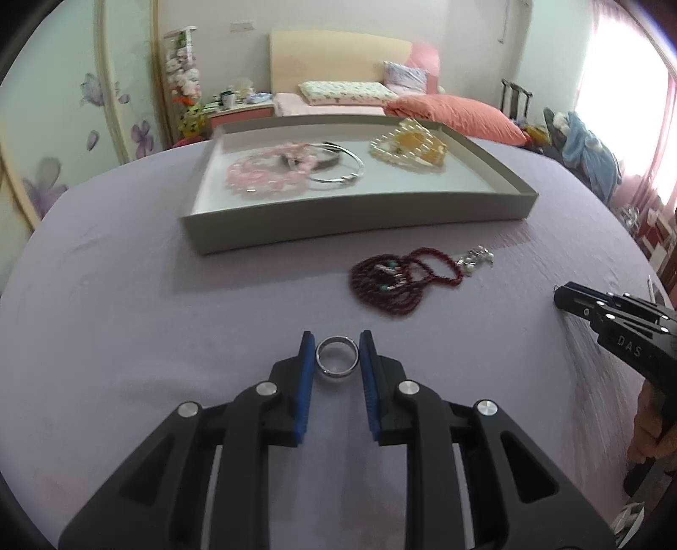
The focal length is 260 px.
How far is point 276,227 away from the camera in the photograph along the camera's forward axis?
167 mm

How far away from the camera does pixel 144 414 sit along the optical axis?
0.310 ft

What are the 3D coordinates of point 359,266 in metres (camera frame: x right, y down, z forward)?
(0.014, -0.006, 0.166)

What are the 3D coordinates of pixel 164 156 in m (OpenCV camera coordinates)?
(-0.252, -0.173, 0.287)

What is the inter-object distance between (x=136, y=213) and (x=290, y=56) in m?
2.023

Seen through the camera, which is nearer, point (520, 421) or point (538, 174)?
point (520, 421)

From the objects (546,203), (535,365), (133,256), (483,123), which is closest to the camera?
(535,365)

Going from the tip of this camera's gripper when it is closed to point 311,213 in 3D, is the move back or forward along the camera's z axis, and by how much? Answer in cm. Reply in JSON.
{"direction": "forward", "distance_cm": 3.5}

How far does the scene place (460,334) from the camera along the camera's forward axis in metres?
0.142

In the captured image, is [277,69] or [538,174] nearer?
[538,174]

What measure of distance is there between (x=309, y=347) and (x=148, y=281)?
0.443 ft

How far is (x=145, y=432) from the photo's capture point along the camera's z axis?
8.8 centimetres

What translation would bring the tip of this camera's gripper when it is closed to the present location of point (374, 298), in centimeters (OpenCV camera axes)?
(2.2, -2.1, 2.1)

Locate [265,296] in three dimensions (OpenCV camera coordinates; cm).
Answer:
(-4.3, 1.2, 15.1)

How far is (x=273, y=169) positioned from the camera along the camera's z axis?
249 millimetres

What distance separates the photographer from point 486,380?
122 mm

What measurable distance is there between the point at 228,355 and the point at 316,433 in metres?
0.060

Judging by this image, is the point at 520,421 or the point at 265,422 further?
the point at 520,421

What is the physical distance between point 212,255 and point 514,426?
0.190 meters

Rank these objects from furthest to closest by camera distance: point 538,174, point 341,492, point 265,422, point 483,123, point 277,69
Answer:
point 277,69 → point 483,123 → point 538,174 → point 341,492 → point 265,422

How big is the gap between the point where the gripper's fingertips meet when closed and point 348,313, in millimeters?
22

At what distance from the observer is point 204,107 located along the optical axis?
144.5cm

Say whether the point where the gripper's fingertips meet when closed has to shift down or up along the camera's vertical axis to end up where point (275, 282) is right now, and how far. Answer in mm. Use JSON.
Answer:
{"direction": "up", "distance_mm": 30}

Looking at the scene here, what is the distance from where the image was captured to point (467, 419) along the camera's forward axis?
62 mm

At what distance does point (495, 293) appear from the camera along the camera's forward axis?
0.537 ft

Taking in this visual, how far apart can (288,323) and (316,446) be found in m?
0.068

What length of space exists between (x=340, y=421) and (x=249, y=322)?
7.3 cm
